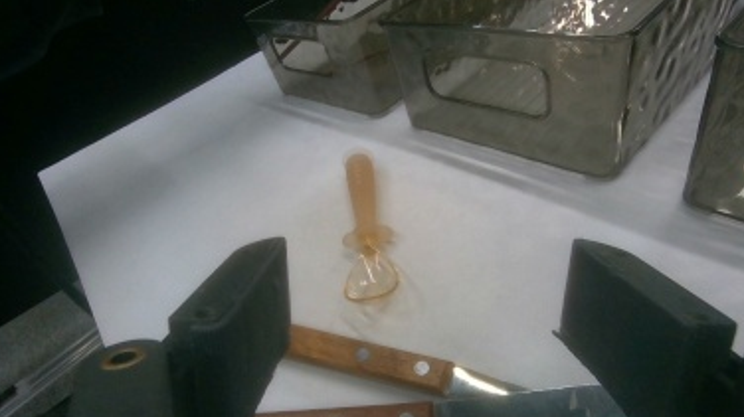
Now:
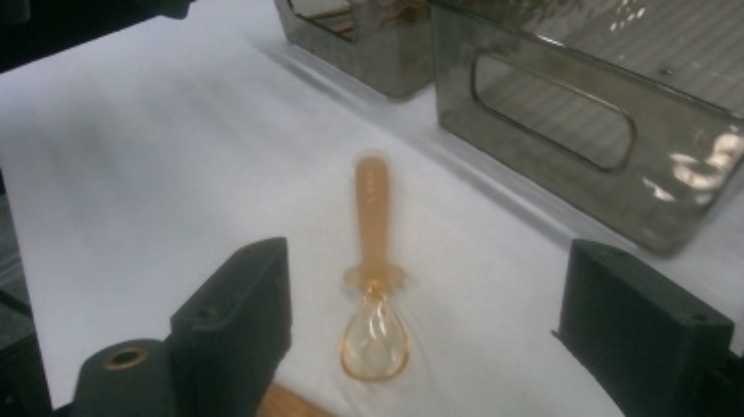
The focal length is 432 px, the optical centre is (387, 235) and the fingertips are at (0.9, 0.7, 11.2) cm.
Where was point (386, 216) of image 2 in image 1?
[374, 195]
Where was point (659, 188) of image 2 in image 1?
[582, 119]
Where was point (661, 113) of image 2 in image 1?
[561, 56]
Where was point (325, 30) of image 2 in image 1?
[310, 74]
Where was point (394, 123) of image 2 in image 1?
[376, 133]
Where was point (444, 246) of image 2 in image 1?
[424, 207]
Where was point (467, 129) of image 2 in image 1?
[435, 123]
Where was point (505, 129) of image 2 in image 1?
[461, 110]
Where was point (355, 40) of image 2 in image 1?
[333, 75]
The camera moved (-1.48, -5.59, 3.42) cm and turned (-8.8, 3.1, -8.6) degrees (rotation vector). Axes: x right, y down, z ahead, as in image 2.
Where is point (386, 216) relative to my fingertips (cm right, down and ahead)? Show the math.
In image 1: (374, 195)
Lens distortion: small
Corrected for the turn = (374, 195) rotated by (8.8, -3.1, 8.6) degrees = (361, 123)
Shift in y = 123 - 216 = -93 px
Pixels from centre = 123 - 235 = -112 px
Depth = (focal length × move down - pixels from centre × move ahead) / shift = (432 × (-5.59) - (-112) × 3.42) / (-93) = (-2414.88 - (-383.04)) / (-93) = -2031.84 / (-93) = 21.8 cm
Right of the camera = (x - centre x) × depth / focal length = (386 - 387) × 21.8 / 432 = -0.1 cm
Down from the camera = (y - centre y) × depth / focal length = (216 - 235) × 21.8 / 432 = -1.0 cm
From the fingertips = (right, down, depth) - fingertips = (-0.1, -1.0, 21.8) - (0.9, 0.7, 11.2) = (-1.0, -1.7, 10.6) cm
Is that point where the fingertips would close? no
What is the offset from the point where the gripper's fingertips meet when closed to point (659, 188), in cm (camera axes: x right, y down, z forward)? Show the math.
In image 1: (582, 119)
Lens distortion: small
Corrected for the turn = (582, 119) rotated by (8.8, -3.1, 8.6) degrees = (584, 79)
Shift in y = 79 - 188 = -109 px
Pixels from centre = 79 - 235 = -156 px
Depth = (focal length × move down - pixels from centre × move ahead) / shift = (432 × (-5.59) - (-156) × 3.42) / (-109) = (-2414.88 - (-533.52)) / (-109) = -1881.36 / (-109) = 17.3 cm
Right of the camera ≈ 11.1 cm
Down from the camera ≈ -1.9 cm
From the fingertips = (right, down, depth) - fingertips = (11.1, -1.9, 17.3) - (0.9, 0.7, 11.2) = (10.2, -2.6, 6.1) cm
Is that point where the fingertips would close? no
